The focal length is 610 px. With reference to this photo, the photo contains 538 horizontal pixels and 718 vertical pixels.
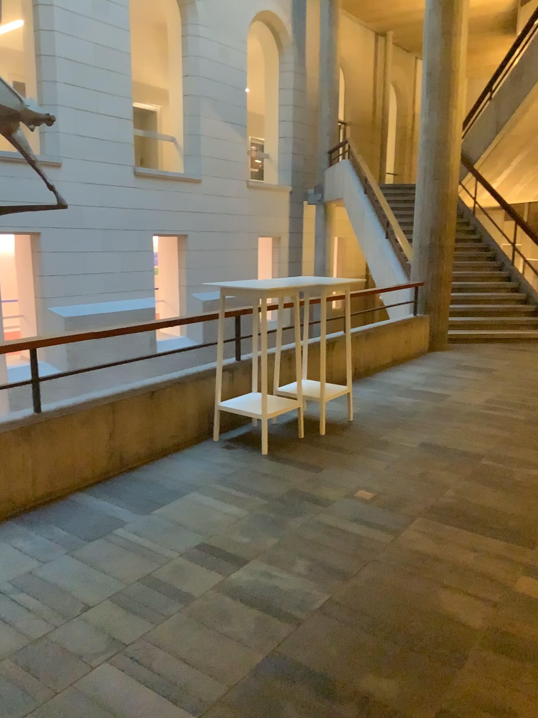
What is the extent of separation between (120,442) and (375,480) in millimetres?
1654

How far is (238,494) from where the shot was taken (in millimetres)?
3625

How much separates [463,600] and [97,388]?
2.52 m

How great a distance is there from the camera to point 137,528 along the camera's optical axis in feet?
10.4

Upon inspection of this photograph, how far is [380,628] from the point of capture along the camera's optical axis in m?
2.39

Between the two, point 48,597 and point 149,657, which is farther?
point 48,597

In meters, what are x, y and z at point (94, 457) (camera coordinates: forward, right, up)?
(3.80, -1.09, -0.61)

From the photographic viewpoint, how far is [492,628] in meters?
2.39

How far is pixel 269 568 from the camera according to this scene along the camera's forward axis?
2811 millimetres

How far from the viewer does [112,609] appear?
8.20ft

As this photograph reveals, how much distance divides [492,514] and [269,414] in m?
1.74

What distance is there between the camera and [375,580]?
272 centimetres

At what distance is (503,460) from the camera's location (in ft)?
13.6

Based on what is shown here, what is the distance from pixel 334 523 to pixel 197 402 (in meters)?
1.66

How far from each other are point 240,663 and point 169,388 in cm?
238

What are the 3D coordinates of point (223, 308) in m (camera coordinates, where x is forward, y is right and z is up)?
(4.43, -0.33, 0.37)

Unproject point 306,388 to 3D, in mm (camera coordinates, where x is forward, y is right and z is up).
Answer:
(4876, 301, -237)

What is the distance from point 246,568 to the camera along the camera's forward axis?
2807mm

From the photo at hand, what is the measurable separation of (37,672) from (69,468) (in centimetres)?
161
